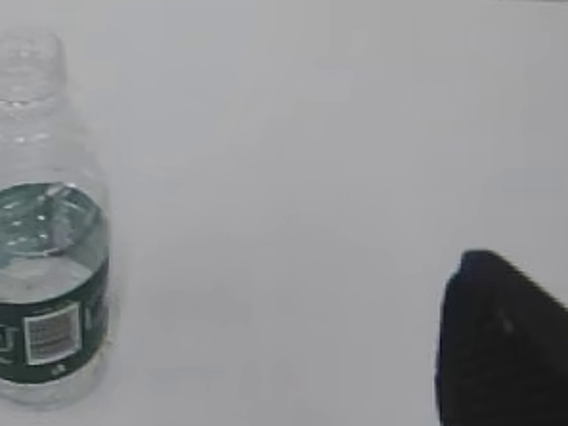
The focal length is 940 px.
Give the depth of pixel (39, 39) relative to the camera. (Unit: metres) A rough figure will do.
0.30m.

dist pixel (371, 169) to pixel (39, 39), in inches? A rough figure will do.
10in.

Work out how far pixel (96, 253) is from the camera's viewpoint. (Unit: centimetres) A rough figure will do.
35cm.

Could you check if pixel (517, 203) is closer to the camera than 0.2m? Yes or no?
No.

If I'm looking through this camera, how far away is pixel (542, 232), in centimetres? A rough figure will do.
50cm.

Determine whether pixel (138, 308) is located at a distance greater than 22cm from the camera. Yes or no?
Yes.

